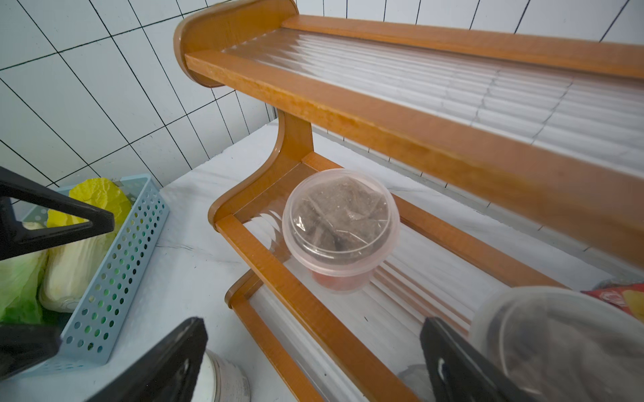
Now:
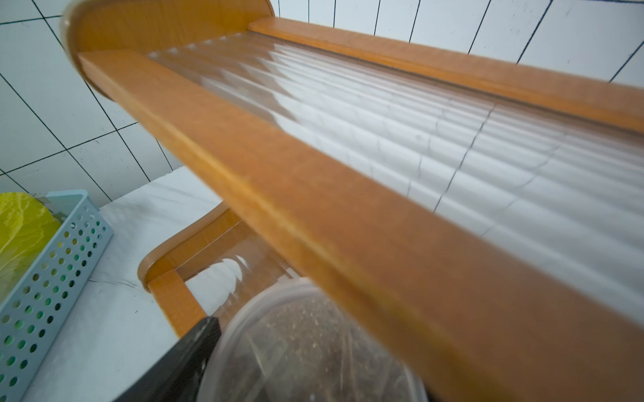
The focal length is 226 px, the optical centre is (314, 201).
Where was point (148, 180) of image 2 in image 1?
[190, 168]
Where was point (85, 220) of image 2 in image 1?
[150, 198]
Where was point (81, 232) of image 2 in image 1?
[148, 207]
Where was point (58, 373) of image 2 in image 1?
[144, 308]
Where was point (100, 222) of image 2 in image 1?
[160, 201]
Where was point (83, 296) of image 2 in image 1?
[154, 258]
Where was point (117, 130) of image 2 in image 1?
[165, 125]
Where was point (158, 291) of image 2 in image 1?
[223, 227]
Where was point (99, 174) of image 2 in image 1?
[153, 164]
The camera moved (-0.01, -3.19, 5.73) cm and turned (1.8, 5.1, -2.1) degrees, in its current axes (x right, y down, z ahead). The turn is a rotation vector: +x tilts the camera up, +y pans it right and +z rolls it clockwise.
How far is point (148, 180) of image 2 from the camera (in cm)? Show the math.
Same point in image 1: (190, 168)
Lens distortion: small
Corrected for the turn = (190, 168) rotated by (-1.8, -5.1, 2.1) degrees = (164, 168)
Parallax in x = 164 - 148 = 16 px
Pixels from centre = 164 - 314 = -150 px
Depth = (focal length · move right - pixels from centre · move ahead) / parallax = (226 · (-0.01) - (-150) · 5.73) / 16 = (-2.26 - (-859.5)) / 16 = 857.24 / 16 = 53.6 cm
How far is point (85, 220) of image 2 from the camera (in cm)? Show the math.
Same point in image 1: (150, 198)
Lens distortion: small
Corrected for the turn = (150, 198) rotated by (-1.8, -5.1, 2.1) degrees = (117, 198)
Parallax in x = 117 - 85 = 32 px
Pixels from centre = 117 - 314 = -197 px
Depth = (focal length · move right - pixels from centre · move ahead) / parallax = (226 · (-0.01) - (-197) · 5.73) / 32 = (-2.26 - (-1128.81)) / 32 = 1126.55 / 32 = 35.2 cm
